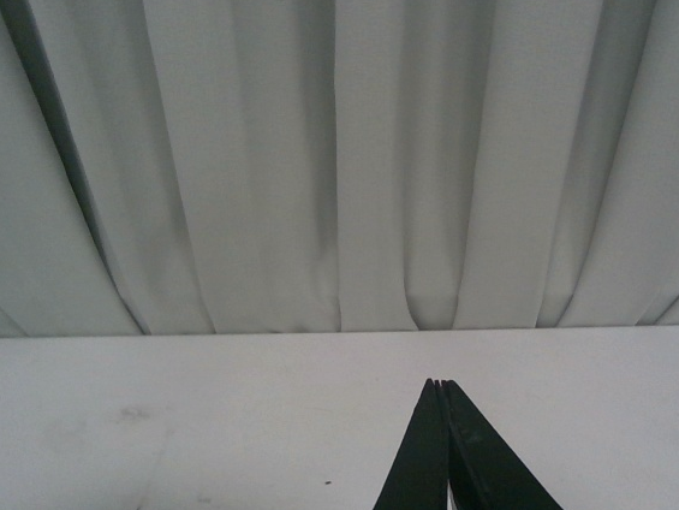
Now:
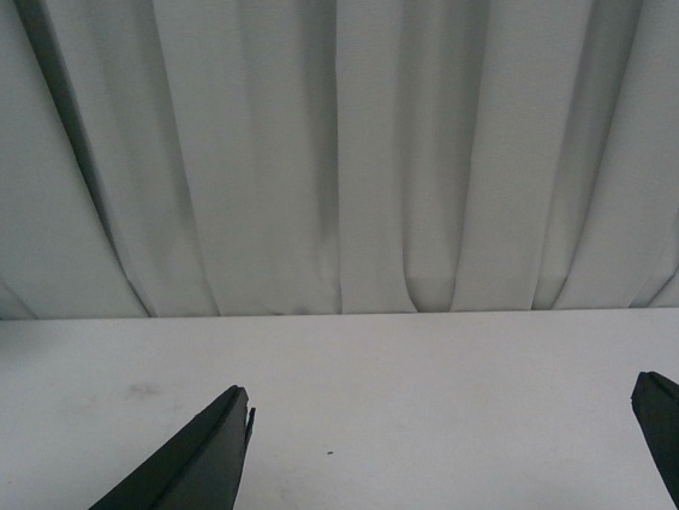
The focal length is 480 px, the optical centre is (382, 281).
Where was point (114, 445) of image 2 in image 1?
[103, 474]
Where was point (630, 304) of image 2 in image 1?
[637, 322]
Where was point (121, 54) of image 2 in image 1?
[112, 67]
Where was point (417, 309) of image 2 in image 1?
[418, 327]
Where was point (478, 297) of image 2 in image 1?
[482, 315]
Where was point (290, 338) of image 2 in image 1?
[287, 358]
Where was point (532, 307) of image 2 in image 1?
[537, 325]
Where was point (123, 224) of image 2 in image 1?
[114, 241]
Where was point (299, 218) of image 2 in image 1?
[297, 234]
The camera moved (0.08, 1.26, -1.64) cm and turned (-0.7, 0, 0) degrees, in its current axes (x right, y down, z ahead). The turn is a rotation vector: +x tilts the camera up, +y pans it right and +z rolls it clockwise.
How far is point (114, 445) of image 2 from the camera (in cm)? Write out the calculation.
Match in image 1: (103, 474)
Lens distortion: small
Corrected for the turn = (103, 474) rotated by (0.7, 0, 0) degrees = (104, 467)
Shift in y = 467 - 445 = 22 px
Pixels from centre = 467 - 281 = 186 px
Depth = (focal length * move down - pixels from centre * move ahead) / shift = (480 * 1.26 - 186 * (-1.64)) / 22 = (604.8 - (-305.04)) / 22 = 909.84 / 22 = 41.4 cm
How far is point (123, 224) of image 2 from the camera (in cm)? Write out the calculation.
Match in image 1: (114, 241)
Lens distortion: small
Corrected for the turn = (114, 241) rotated by (0.7, 0, 0) degrees = (114, 235)
Shift in y = 235 - 224 = 11 px
Pixels from centre = 235 - 281 = -46 px
Depth = (focal length * move down - pixels from centre * move ahead) / shift = (480 * 1.26 - (-46) * (-1.64)) / 11 = (604.8 - 75.44) / 11 = 529.36 / 11 = 48.1 cm
